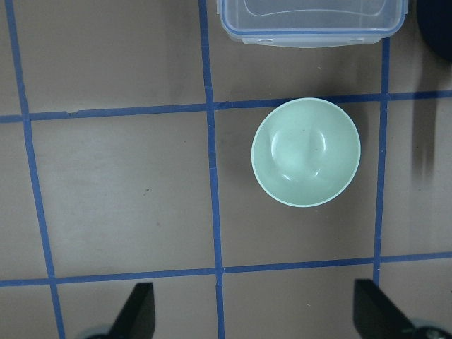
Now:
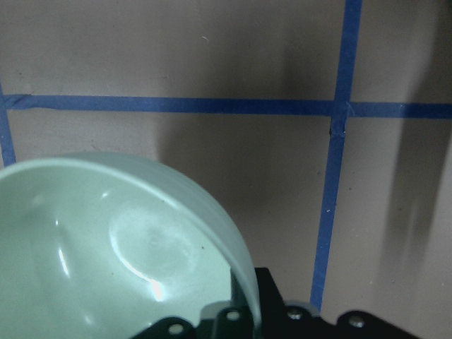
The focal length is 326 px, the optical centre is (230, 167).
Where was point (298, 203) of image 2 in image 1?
[367, 148]
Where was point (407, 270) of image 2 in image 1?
[425, 181]
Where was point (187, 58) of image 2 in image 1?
[310, 78]
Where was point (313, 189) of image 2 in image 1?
[374, 140]
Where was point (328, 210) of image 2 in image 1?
[382, 151]
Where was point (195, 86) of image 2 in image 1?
[314, 91]
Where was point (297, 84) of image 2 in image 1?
[363, 86]
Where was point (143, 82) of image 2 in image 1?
[288, 91]
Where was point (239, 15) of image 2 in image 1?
[335, 57]
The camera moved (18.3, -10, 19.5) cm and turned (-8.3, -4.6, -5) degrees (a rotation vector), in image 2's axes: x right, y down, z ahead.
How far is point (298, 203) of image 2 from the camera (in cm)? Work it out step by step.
Same point in image 1: (367, 148)
Lens distortion: small
Without the rotation = (367, 148) rotated by (8.3, 4.6, 5) degrees = (405, 112)
Shift in x = 405 − 298 = 107 px
Pixels from centre = 405 − 230 = 175 px
Depth = (focal length × move right − pixels from centre × move ahead) / shift = (326 × 18.3 − 175 × 19.5) / 107 = (5965.8 − 3412.5) / 107 = 2553.3 / 107 = 23.9 cm
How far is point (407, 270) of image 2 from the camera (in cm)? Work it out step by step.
Same point in image 1: (425, 181)
Lens distortion: small
Without the rotation = (425, 181) rotated by (8.3, 4.6, 5) degrees = (463, 152)
Shift in y = 152 − 270 = -118 px
Pixels from centre = 152 − 167 = -15 px
Depth = (focal length × move down − pixels from centre × move ahead) / shift = (326 × (-10) − (-15) × 19.5) / (-118) = (-3260 − (-292.5)) / (-118) = -2967.5 / (-118) = 25.1 cm
